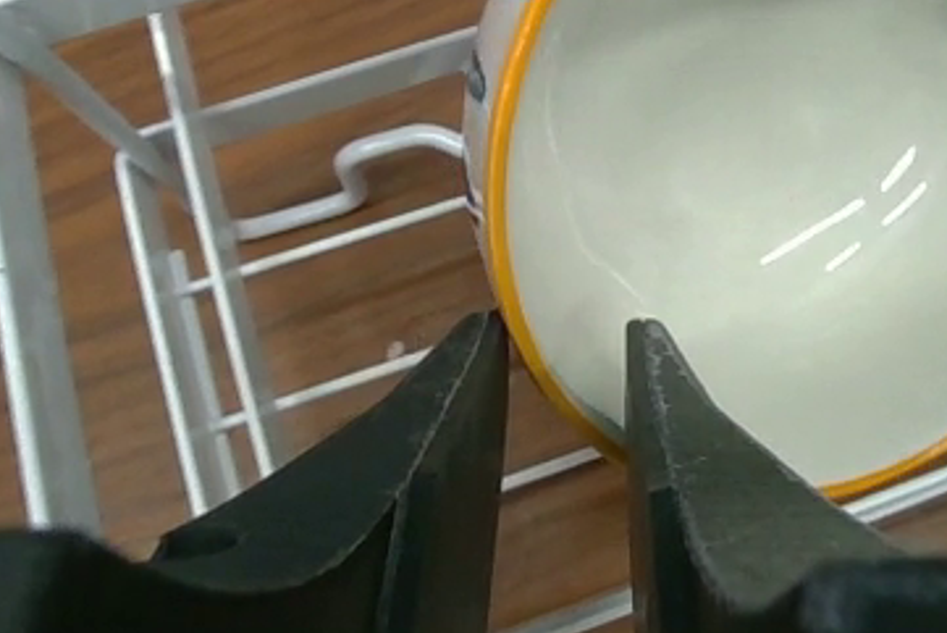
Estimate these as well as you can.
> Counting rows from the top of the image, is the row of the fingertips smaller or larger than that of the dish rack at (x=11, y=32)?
The row number is larger for the fingertips.
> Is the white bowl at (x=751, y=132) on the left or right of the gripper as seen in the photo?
Aligning the TCP with the white bowl at (x=751, y=132) requires a shift to the right.
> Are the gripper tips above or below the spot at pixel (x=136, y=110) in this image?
The gripper tips appear below the spot at pixel (x=136, y=110) in the image.
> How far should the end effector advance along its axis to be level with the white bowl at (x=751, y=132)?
Along where the gripper points, the separation between its tips and the white bowl at (x=751, y=132) is 0.035m.
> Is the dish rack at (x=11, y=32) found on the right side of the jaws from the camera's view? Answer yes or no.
No.
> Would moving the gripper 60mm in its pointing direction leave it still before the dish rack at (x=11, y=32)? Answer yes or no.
No.
